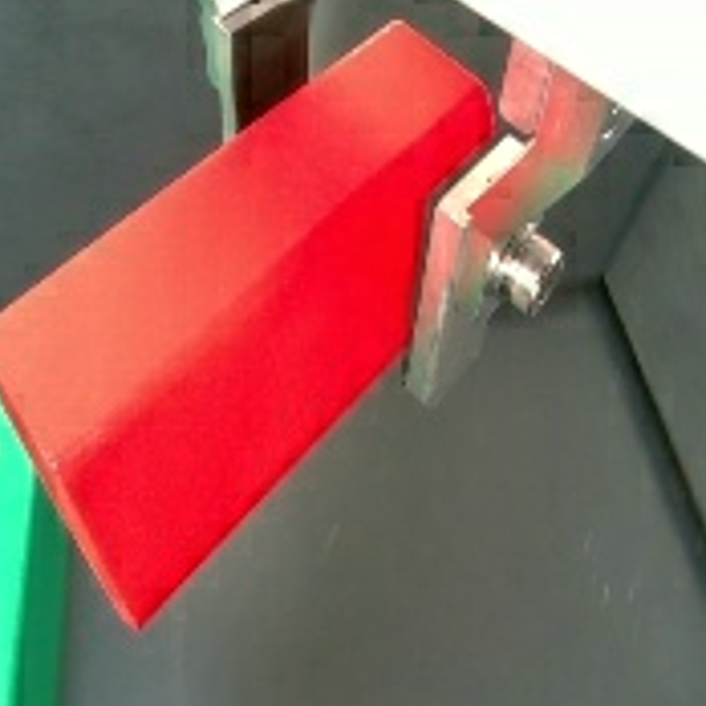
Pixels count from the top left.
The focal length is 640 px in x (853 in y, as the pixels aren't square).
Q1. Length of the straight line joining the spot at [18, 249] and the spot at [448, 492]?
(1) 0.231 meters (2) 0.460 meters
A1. 1

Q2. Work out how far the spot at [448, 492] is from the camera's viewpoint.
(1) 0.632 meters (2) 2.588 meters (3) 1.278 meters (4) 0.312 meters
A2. 4

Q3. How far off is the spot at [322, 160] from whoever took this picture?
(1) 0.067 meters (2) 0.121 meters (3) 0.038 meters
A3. 2

